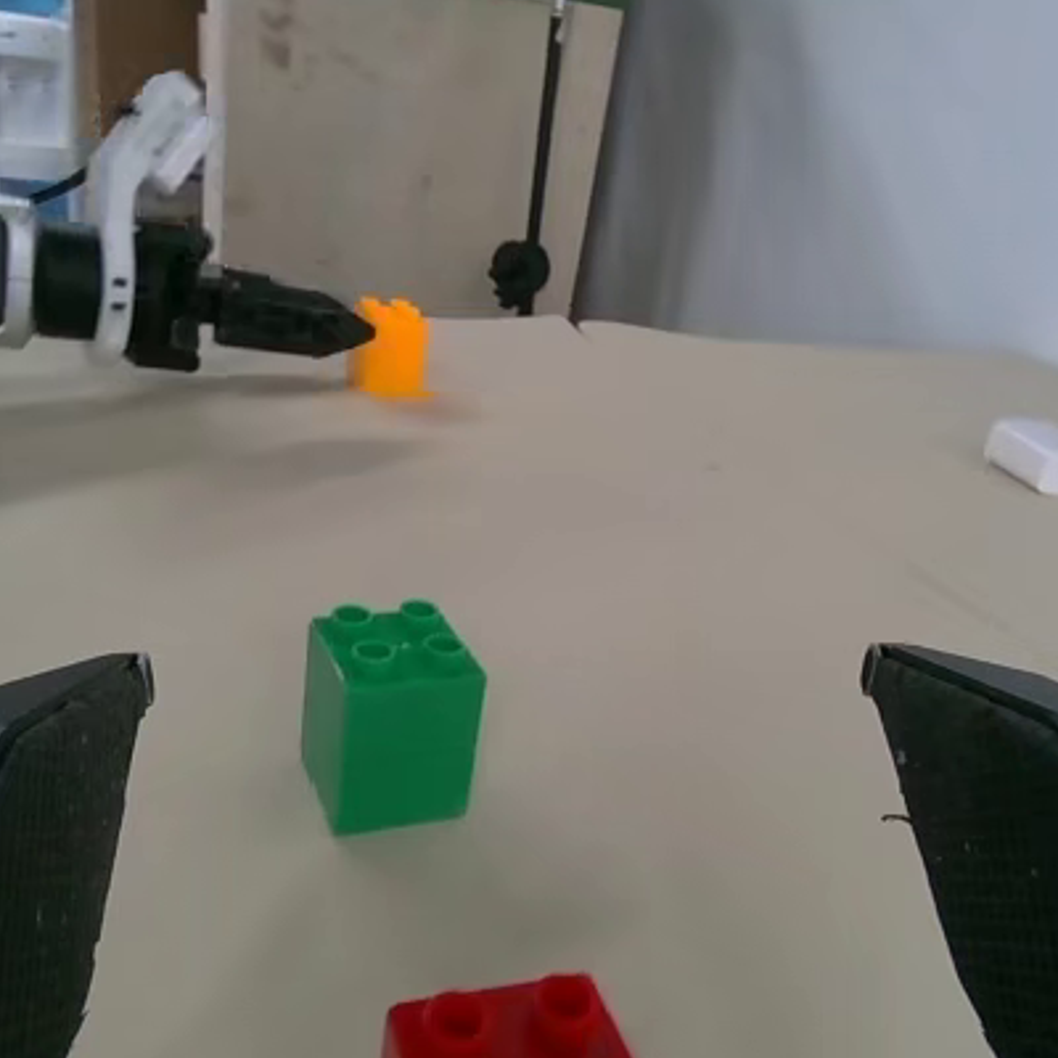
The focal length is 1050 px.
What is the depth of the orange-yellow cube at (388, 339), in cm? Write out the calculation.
True size ≈ 4.4 cm
Endpoints: (388, 305), (388, 398)
Apparent size = 398 - 305 = 93 px
Distance = focal length · true size / apparent size = 1050 · 4.4 / 93 = 49.7 cm
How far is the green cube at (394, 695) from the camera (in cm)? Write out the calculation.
True size ≈ 4.9 cm
Endpoints: (394, 612), (394, 826)
Apparent size = 826 - 612 = 214 px
Distance = focal length · true size / apparent size = 1050 · 4.9 / 214 = 24.0 cm
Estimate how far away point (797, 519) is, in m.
0.438
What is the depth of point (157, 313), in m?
0.431
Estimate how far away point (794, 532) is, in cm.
42.5
